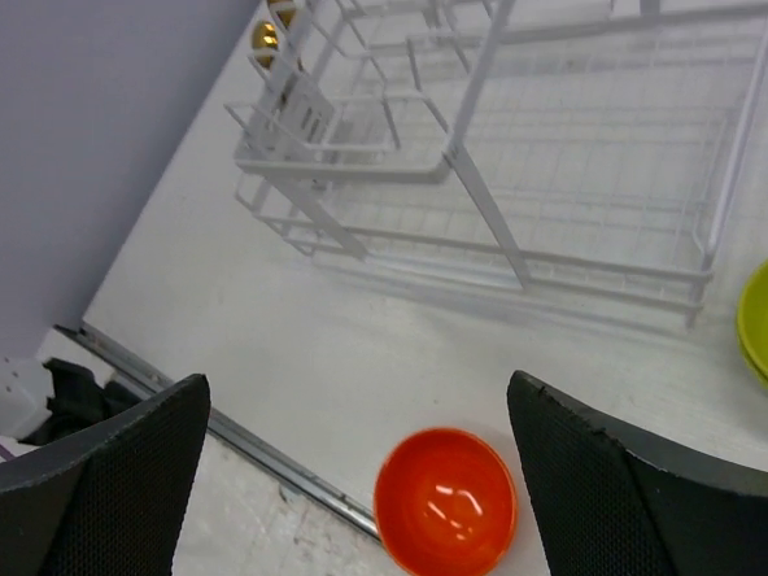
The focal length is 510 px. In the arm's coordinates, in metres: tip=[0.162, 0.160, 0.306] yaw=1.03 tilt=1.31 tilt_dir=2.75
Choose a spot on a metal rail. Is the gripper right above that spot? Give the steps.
Metal rail: pixel (275, 468)
Spot straight below the gripper: (546, 469)
Error right in the image ~ -0.262 m
Error up in the image ~ 0.012 m
Image right, in the arm's axes = (cos(yaw), sin(yaw)) = (cos(1.03), sin(1.03)) = (0.515, 0.857)
Image up, in the arm's axes = (-sin(yaw), cos(yaw)) = (-0.857, 0.515)
Move = error right * image right + error up * image up = -0.262 * (0.515, 0.857) + 0.012 * (-0.857, 0.515) = (-0.145, -0.218) m
New position = tip + move = (0.162, 0.160) + (-0.145, -0.218) = (0.017, -0.058) m
Distance to move = sqrt((-0.145)**2 + (-0.218)**2) = 0.262 m
Lined up (within 0.02 m)? 0.262 >= 0.02, so no
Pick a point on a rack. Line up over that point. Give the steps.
Rack: pixel (496, 151)
Spot straight below the gripper: (546, 469)
Error right in the image ~ -0.011 m
Error up in the image ~ 0.319 m
Image right, in the arm's axes = (cos(yaw), sin(yaw)) = (cos(1.03), sin(1.03)) = (0.515, 0.857)
Image up, in the arm's axes = (-sin(yaw), cos(yaw)) = (-0.857, 0.515)
Move = error right * image right + error up * image up = -0.011 * (0.515, 0.857) + 0.319 * (-0.857, 0.515) = (-0.279, 0.155) m
New position = tip + move = (0.162, 0.160) + (-0.279, 0.155) = (-0.117, 0.315) m
Distance to move = sqrt((-0.279)**2 + 0.155**2) = 0.319 m
Lined up already (within 0.02 m)? 0.319 >= 0.02, so no
